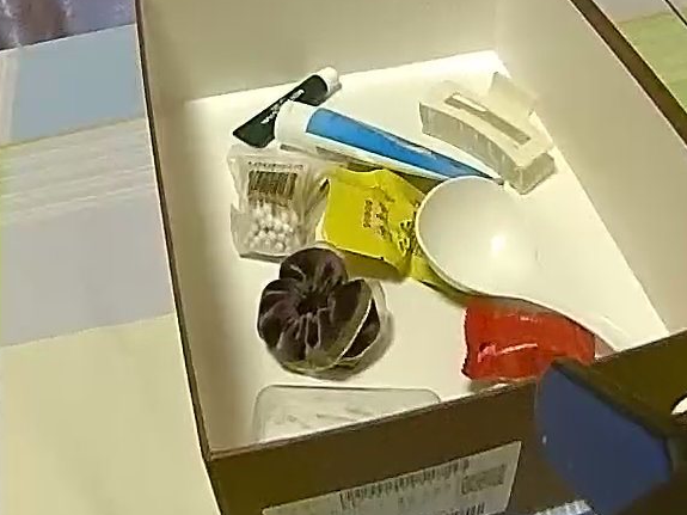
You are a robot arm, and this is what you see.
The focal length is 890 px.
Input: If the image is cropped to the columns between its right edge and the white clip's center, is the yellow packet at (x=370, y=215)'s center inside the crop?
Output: no
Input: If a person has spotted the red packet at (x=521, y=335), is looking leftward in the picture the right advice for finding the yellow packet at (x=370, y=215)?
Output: yes
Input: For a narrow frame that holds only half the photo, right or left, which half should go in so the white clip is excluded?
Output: left
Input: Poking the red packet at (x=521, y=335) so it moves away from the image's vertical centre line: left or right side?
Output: left
